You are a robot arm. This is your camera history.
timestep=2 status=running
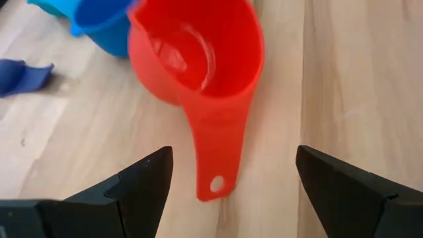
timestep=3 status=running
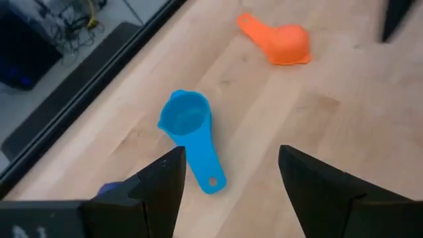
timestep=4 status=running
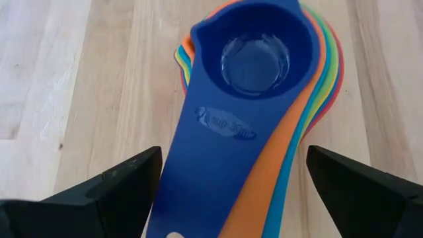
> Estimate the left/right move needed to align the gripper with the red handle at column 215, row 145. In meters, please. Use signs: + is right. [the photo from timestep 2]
-0.009
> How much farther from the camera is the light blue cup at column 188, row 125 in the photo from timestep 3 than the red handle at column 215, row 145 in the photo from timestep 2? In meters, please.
0.164
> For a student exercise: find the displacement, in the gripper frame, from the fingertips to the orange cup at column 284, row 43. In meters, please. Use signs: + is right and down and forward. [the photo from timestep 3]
[0.087, -0.056, 0.214]
